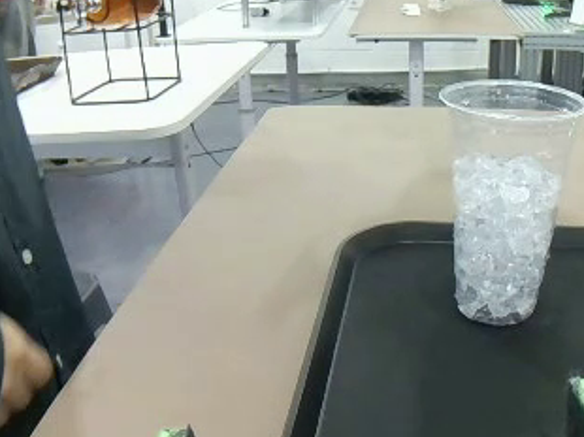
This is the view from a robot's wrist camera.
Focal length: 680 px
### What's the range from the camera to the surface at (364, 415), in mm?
Around 372 mm.

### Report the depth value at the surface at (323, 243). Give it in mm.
558 mm from the camera.

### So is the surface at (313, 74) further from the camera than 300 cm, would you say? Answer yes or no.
yes

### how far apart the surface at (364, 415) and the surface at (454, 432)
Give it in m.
The distance is about 0.052 m.

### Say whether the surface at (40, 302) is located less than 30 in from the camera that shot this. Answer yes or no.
yes

